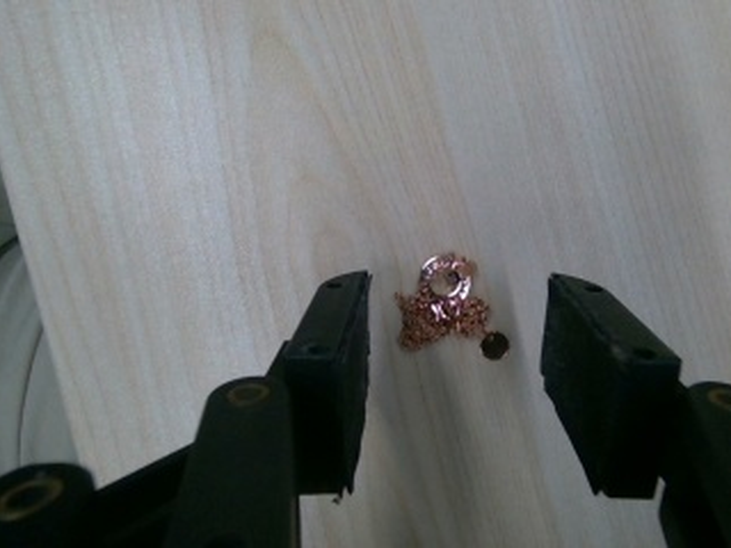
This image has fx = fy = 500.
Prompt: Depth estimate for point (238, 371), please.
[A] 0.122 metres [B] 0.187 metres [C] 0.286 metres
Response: A

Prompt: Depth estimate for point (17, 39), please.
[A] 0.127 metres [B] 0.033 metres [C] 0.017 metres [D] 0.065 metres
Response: A

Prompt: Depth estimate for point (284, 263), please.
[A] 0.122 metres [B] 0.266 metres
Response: A

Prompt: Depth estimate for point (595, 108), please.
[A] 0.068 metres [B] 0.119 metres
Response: B

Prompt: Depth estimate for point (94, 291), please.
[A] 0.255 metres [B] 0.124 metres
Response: B

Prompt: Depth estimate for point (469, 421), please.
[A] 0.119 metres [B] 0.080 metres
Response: A

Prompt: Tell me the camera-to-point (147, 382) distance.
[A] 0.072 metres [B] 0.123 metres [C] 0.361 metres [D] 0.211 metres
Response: B

